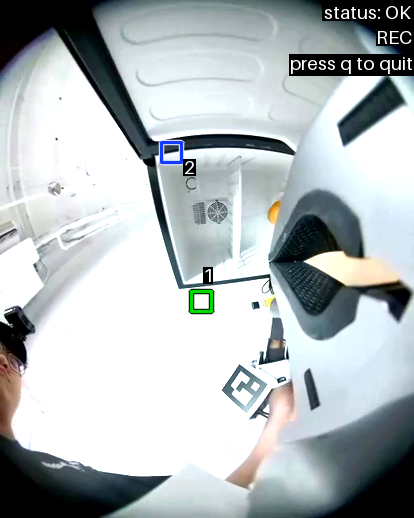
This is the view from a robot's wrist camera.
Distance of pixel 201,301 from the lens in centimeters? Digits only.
69.7
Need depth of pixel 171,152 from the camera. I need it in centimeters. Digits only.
19.0
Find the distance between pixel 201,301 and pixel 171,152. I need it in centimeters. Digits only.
68.4
